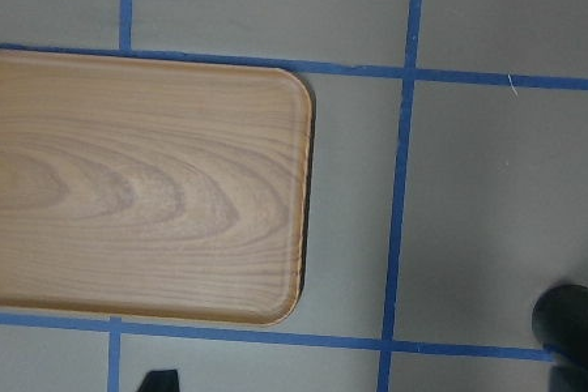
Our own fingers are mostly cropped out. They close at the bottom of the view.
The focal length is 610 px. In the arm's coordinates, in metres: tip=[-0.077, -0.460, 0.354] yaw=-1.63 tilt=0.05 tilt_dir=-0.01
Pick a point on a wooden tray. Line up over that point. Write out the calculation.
Wooden tray: pixel (119, 186)
Spot straight below the gripper: (332, 204)
Error right in the image ≈ -0.185 m
Error up in the image ≈ 0.019 m
Image right, in the arm's axes = (cos(yaw), sin(yaw)) = (cos(-1.63), sin(-1.63)) = (-0.059, -0.998)
Image up, in the arm's axes = (-sin(yaw), cos(yaw)) = (0.998, -0.059)
Move = error right × image right + error up × image up = -0.185 × (-0.059, -0.998) + 0.019 × (0.998, -0.059) = (0.030, 0.184) m
Target = tip + move = (-0.077, -0.460) + (0.030, 0.184) = (-0.047, -0.276) m
Length of the move = √(0.030² + 0.184²) = 0.186 m
Already lined up (within 0.02 m)? 0.186 ≥ 0.02, so no
